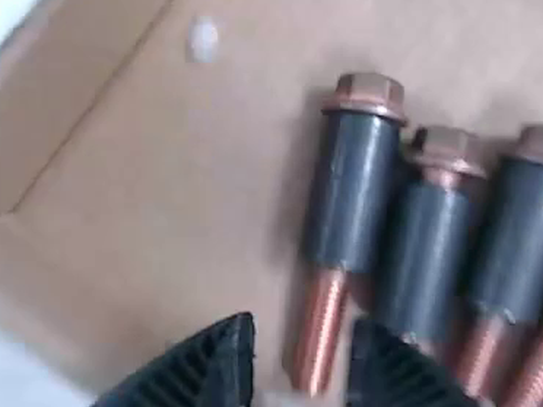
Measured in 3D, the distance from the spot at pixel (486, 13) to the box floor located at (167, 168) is 0.091 meters.
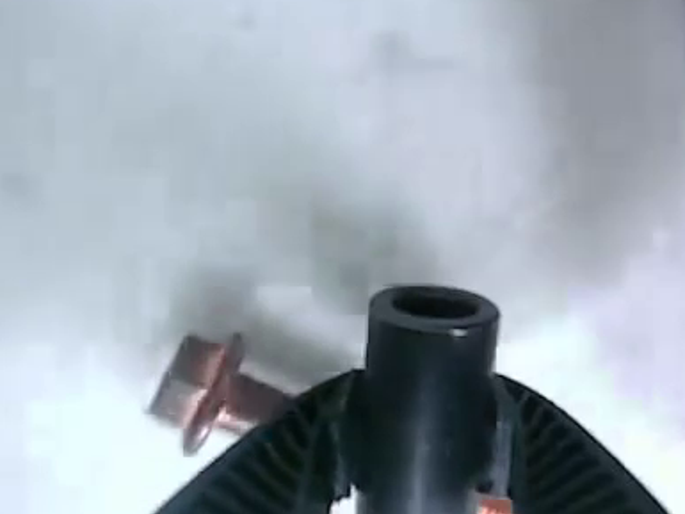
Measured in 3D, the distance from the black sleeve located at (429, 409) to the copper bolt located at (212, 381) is 0.044 meters.
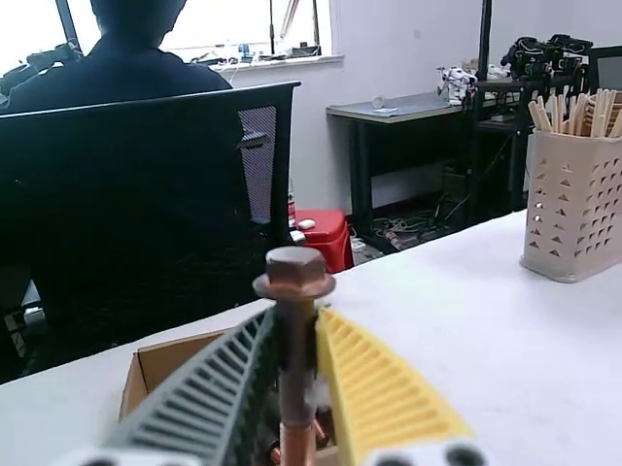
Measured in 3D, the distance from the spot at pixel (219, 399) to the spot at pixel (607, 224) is 0.645 meters.
